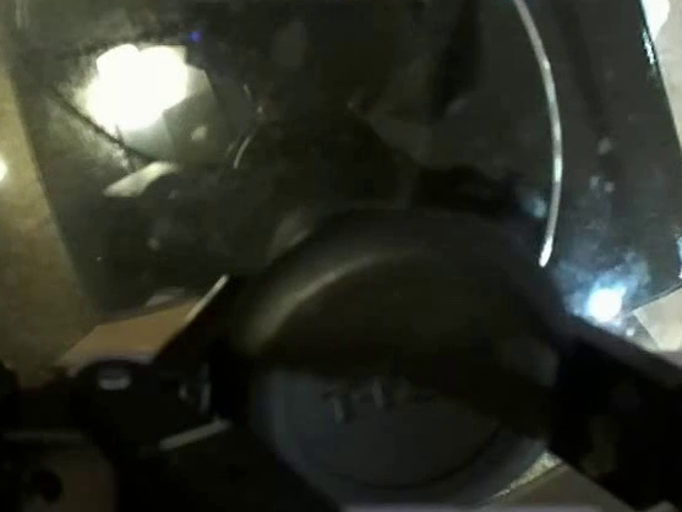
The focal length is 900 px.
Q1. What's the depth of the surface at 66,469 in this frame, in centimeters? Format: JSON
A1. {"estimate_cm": 11}

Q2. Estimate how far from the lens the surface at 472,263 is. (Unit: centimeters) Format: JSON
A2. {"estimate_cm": 15}

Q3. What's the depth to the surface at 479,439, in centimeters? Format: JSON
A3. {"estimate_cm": 16}

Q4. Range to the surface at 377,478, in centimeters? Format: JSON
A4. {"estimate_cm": 16}

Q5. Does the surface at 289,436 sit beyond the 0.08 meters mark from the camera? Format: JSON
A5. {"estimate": true}

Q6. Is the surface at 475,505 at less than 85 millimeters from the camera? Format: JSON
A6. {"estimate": false}

